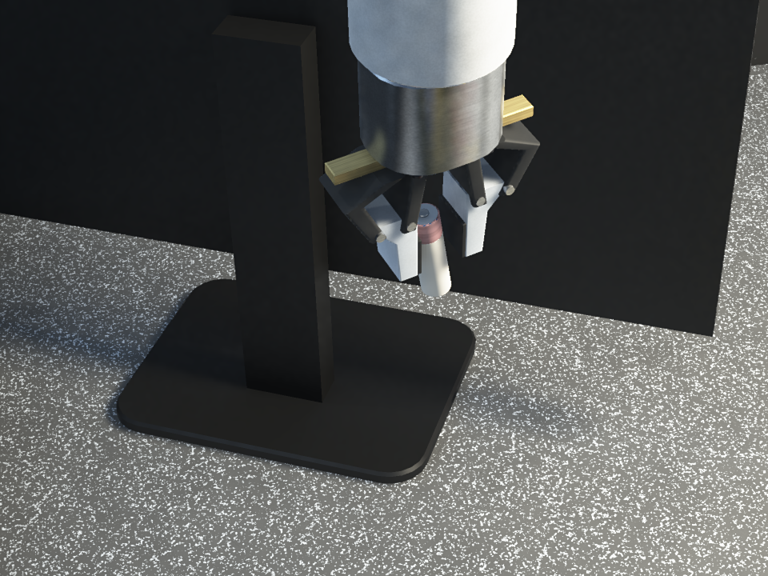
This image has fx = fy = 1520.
- Nearer to camera: the monitor at 254,152, or the battery at 433,253?
- the battery
- I'd like the distance from the camera to the point at 73,229. I need it in inches.
- around 47.9 inches
- Estimate the camera's range to the point at 744,288. I need it in inches.
- around 44.7 inches
- Please tell me the depth of the point at 622,434 as seen from the camera. I need it in inches.
- around 39.8 inches
- How far is the point at 113,439 from where the picture was taken, in inches?
- around 40.1 inches
- Not the pixel distance, the real one: how far is the monitor at 254,152 from the point at 174,194, in inches?
- around 3.8 inches
- Estimate the distance that separates the point at 622,363 and the battery at 433,253. I need it in inches.
- around 16.2 inches
